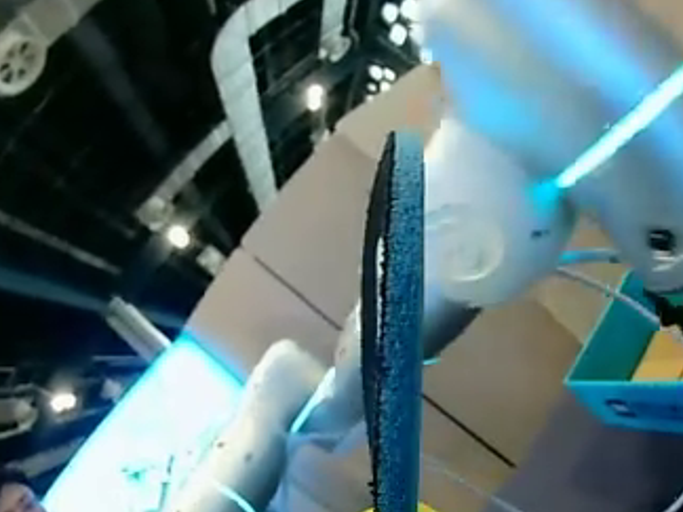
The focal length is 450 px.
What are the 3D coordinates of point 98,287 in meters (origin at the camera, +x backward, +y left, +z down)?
(-5.763, 3.542, 0.291)

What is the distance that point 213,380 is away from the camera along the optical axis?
1.851 metres

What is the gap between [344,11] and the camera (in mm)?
5489

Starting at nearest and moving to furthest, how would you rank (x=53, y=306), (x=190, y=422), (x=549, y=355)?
(x=190, y=422) < (x=549, y=355) < (x=53, y=306)

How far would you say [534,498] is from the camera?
73.5 cm

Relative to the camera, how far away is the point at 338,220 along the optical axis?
6.510ft

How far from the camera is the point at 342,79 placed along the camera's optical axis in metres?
6.197

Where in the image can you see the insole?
[391,310]

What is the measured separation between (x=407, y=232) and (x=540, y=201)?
160 mm

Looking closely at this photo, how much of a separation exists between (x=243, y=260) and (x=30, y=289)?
432.5 centimetres

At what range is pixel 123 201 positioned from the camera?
5.371 meters

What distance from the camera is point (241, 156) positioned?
6.167m

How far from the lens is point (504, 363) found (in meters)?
1.870

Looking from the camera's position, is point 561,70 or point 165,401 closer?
point 561,70

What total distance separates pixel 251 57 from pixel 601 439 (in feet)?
18.363

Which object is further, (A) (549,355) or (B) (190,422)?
(A) (549,355)

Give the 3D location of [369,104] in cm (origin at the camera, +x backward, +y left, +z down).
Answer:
(-206.3, -11.8, -73.8)

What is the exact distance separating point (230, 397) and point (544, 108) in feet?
6.198
